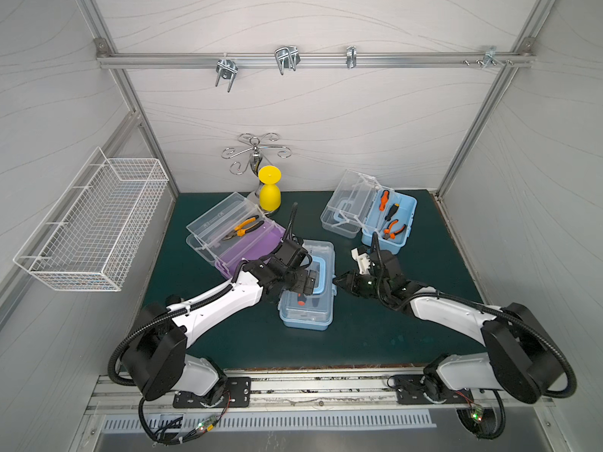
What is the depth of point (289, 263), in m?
0.650
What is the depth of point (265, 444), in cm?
67.6
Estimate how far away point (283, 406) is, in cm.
73.5
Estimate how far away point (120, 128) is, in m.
0.869
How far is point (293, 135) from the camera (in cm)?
104.1
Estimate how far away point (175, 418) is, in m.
0.726
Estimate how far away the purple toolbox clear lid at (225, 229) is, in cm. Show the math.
Edges: (196, 253), (254, 205)
True size ≈ 26.5 cm
Size in pixels = √((254 − 196)² + (253 − 205)²) = 75 px
Focal length ≈ 280 px
Depth = focal length × true size ÷ size in pixels = 280 × 26.5 ÷ 75 = 98.9 cm
